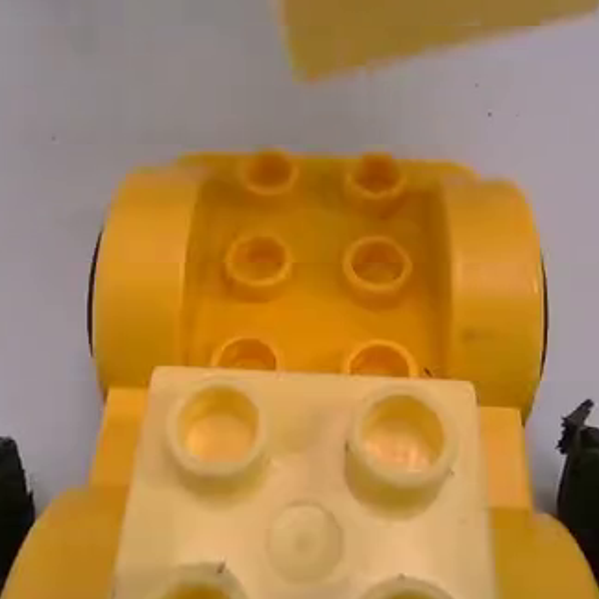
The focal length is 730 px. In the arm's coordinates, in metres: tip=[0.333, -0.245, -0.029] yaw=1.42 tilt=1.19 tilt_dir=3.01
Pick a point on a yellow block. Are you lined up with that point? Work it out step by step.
Yellow block: pixel (305, 546)
Going straight down, the gripper lands at: (293, 472)
Gap right in the picture ≈ 0.003 m
Gap up in the picture ≈ -0.018 m
Picture right, in the arm's axes = (cos(yaw), sin(yaw)) = (cos(1.42), sin(1.42)) = (0.150, 0.989)
Picture up, in the arm's axes = (-sin(yaw), cos(yaw)) = (-0.989, 0.150)
Move = gap right × picture right + gap up × picture up = 0.003 × (0.150, 0.989) + (-0.018) × (-0.989, 0.150) = (0.018, 0.000) m
Target = tip + move = (0.333, -0.245) + (0.018, 0.000) = (0.351, -0.245) m
Distance to move = √(0.018² + 0.000²) = 0.018 m
Lined up (within 0.02 m)? 0.018 < 0.02, so yes
